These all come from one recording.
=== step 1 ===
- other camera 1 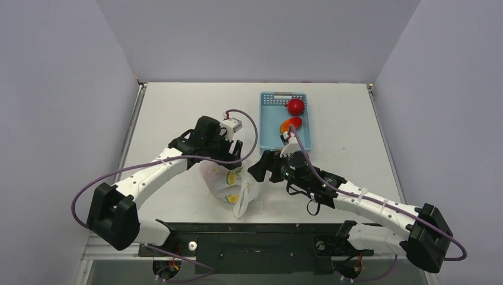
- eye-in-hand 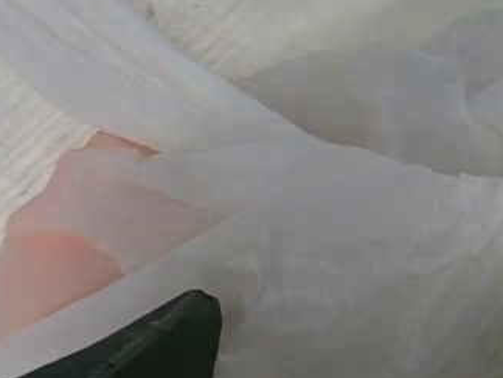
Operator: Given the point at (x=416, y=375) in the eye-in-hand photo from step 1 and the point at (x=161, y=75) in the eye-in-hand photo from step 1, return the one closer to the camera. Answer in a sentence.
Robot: Between the point at (x=416, y=375) in the eye-in-hand photo from step 1 and the point at (x=161, y=75) in the eye-in-hand photo from step 1, the lens is nearest to the point at (x=416, y=375) in the eye-in-hand photo from step 1.
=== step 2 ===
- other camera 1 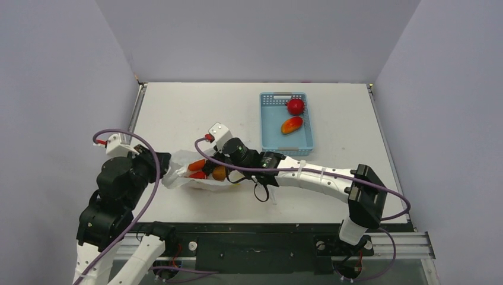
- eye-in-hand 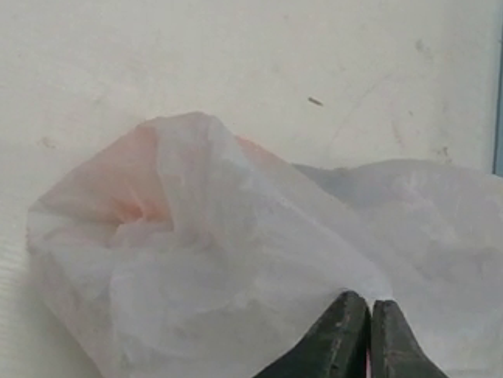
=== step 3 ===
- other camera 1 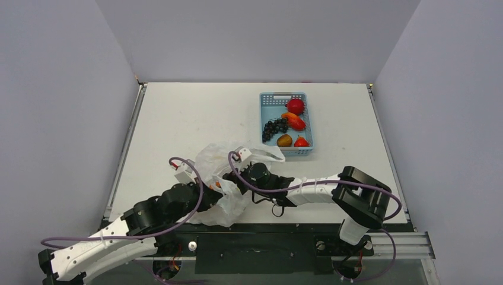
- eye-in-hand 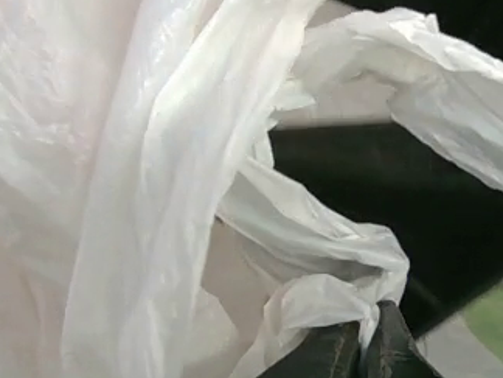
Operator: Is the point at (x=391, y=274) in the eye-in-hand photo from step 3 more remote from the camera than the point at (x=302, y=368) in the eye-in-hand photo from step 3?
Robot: Yes
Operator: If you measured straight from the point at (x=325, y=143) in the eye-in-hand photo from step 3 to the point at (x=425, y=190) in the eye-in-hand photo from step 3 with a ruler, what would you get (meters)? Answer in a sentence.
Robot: The distance separating the point at (x=325, y=143) in the eye-in-hand photo from step 3 and the point at (x=425, y=190) in the eye-in-hand photo from step 3 is roughly 0.025m.
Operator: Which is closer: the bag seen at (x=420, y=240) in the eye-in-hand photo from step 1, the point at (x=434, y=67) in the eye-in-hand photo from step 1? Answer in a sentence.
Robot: In the comparison between the bag seen at (x=420, y=240) in the eye-in-hand photo from step 1 and the point at (x=434, y=67) in the eye-in-hand photo from step 1, the closer to the camera is the bag seen at (x=420, y=240) in the eye-in-hand photo from step 1.
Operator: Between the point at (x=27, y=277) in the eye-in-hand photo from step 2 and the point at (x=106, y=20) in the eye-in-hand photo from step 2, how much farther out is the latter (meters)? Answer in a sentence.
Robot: The camera's distance to the point at (x=106, y=20) in the eye-in-hand photo from step 2 is greater than its distance to the point at (x=27, y=277) in the eye-in-hand photo from step 2 by 0.064m.
